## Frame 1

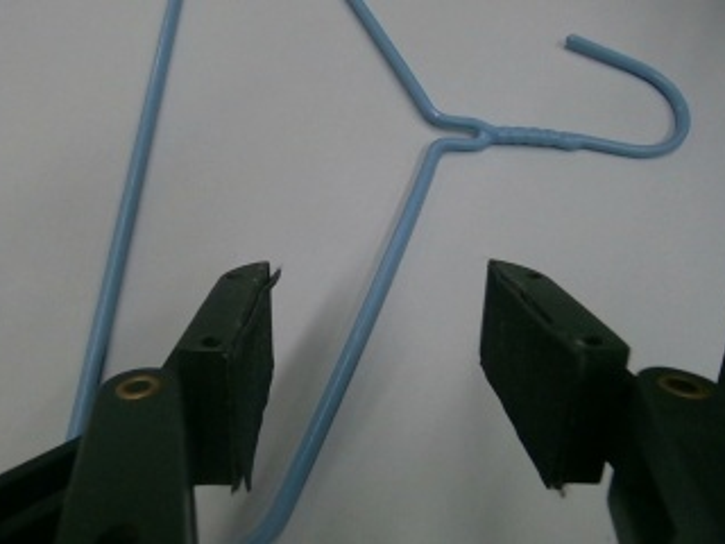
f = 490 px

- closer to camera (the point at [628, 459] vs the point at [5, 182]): The point at [628, 459]
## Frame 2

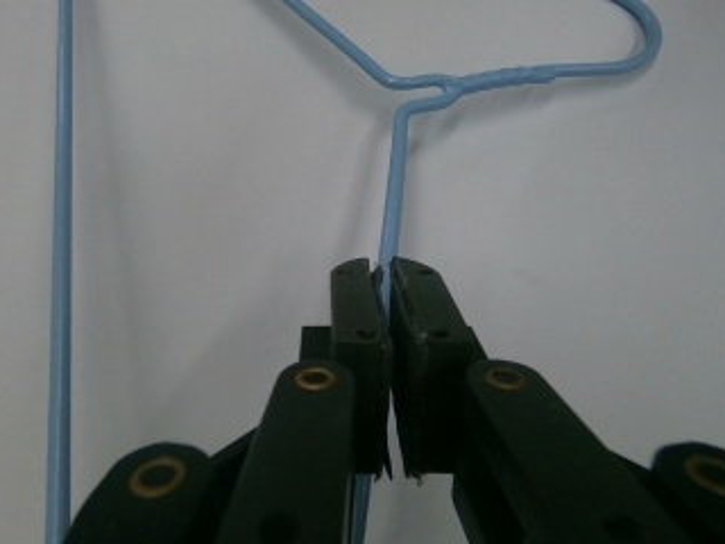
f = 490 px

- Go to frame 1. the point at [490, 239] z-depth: 16 cm
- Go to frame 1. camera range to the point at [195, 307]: 13 cm
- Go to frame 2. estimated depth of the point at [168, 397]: 13 cm
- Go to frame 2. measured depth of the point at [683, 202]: 15 cm
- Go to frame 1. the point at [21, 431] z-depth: 11 cm
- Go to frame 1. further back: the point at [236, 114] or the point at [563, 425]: The point at [236, 114]
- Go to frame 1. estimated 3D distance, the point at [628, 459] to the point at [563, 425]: 1 cm
